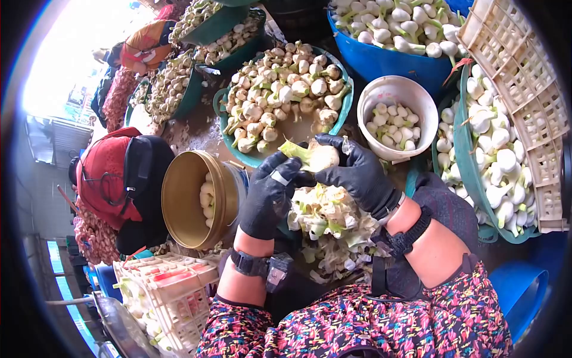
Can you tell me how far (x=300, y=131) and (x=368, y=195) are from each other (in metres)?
0.480

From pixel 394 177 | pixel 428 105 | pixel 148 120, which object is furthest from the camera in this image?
pixel 148 120

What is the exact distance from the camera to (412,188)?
0.531 m

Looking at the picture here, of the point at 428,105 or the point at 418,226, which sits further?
the point at 428,105

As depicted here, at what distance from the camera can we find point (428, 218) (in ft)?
0.671

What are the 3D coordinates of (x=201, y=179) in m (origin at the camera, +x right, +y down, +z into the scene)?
(-0.368, 0.006, 0.653)

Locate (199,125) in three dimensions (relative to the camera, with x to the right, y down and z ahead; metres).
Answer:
(-0.586, -0.319, 0.975)

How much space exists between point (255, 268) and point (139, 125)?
125.9 centimetres

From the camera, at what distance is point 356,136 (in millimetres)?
720

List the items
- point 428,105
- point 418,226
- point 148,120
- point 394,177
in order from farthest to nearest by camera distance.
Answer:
point 148,120 > point 394,177 > point 428,105 > point 418,226

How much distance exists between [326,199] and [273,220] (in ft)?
1.007

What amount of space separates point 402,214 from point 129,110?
1.975 m

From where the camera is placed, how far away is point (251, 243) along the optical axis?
0.867 feet

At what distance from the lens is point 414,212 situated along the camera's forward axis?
206 millimetres

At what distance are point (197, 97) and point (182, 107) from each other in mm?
165

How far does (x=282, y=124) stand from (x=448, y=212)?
1.968 ft

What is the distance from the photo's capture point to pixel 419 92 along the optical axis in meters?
0.432

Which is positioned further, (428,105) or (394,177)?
(394,177)

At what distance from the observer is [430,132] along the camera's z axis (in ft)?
1.449

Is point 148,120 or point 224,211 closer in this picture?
point 224,211

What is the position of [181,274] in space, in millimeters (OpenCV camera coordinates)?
(-326, 273, 394)

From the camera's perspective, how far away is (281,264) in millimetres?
255

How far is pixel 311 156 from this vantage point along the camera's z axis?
0.902ft
